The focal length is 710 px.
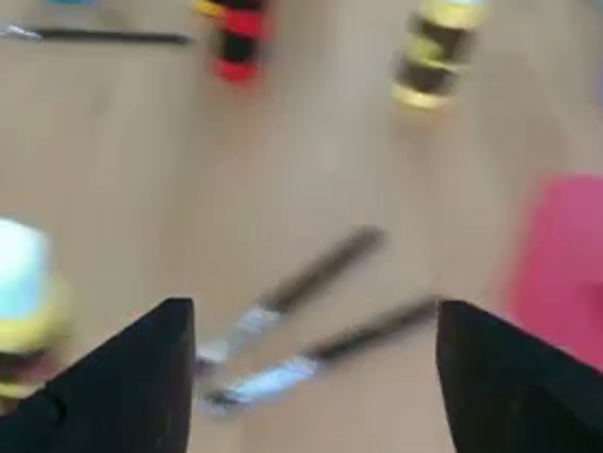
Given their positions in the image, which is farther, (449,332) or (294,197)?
(294,197)

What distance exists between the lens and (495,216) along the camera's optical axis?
0.411 metres

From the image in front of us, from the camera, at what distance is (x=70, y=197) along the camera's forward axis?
369 millimetres

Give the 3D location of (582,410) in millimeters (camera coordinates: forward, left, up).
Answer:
(72, -28, -18)

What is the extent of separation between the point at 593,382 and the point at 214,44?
434 mm

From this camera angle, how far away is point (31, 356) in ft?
0.791

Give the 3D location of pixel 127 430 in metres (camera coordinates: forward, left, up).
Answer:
(0.070, 0.017, -0.020)

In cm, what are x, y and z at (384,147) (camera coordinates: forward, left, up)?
(43.7, -5.0, 4.9)

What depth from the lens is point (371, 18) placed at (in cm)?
53.4

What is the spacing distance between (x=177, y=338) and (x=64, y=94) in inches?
14.48

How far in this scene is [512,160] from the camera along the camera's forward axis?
44.7 cm

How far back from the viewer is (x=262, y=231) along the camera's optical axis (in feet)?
1.229

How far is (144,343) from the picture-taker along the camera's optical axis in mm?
88

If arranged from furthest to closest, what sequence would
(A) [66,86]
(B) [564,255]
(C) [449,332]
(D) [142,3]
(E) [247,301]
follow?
(D) [142,3] → (A) [66,86] → (B) [564,255] → (E) [247,301] → (C) [449,332]

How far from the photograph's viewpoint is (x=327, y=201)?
15.65 inches

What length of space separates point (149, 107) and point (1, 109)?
0.086 metres

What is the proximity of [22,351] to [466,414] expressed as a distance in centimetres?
18.4

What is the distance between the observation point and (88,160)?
388 millimetres

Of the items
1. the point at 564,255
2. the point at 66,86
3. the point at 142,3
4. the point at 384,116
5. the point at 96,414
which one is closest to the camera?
the point at 96,414

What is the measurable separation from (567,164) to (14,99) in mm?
343

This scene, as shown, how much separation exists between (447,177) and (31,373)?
26.8 centimetres

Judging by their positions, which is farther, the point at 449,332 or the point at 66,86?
the point at 66,86

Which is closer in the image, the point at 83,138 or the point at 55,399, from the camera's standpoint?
the point at 55,399
